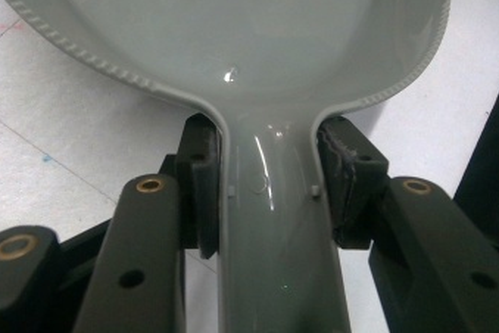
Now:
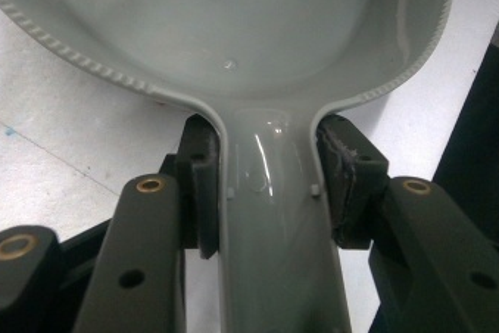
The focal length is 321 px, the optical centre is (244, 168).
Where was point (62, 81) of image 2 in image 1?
[98, 110]
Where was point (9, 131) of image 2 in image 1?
[46, 158]
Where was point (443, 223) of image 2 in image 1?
on the gripper
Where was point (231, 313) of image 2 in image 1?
on the gripper
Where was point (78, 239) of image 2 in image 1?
on the gripper
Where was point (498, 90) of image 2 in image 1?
out of view
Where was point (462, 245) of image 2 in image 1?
on the gripper
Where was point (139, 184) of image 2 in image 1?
on the gripper
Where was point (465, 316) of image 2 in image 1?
on the gripper
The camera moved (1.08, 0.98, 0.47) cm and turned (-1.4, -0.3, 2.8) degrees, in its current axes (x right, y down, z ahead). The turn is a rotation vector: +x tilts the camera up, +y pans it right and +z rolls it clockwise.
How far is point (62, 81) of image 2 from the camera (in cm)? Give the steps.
Match in image 1: (98, 110)
Lens distortion: small
Without the rotation = (98, 110) rotated by (1.4, 0.3, -2.8) degrees = (97, 109)
Shift in x = 97 - 62 = 35 px
Pixels from centre = 97 - 244 = -147 px
Depth = (focal length * move right - pixels from centre * move ahead) / shift = (321 * 1.08 - (-147) * 0.47) / 35 = (346.68 - (-69.09)) / 35 = 415.77 / 35 = 11.9 cm
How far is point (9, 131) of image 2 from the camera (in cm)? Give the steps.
Match in image 1: (46, 158)
Lens distortion: small
Without the rotation = (46, 158) rotated by (1.4, 0.3, -2.8) degrees = (48, 160)
Shift in x = 48 - 9 = 39 px
Pixels from centre = 48 - 244 = -196 px
Depth = (focal length * move right - pixels from centre * move ahead) / shift = (321 * 1.08 - (-196) * 0.47) / 39 = (346.68 - (-92.12)) / 39 = 438.8 / 39 = 11.3 cm
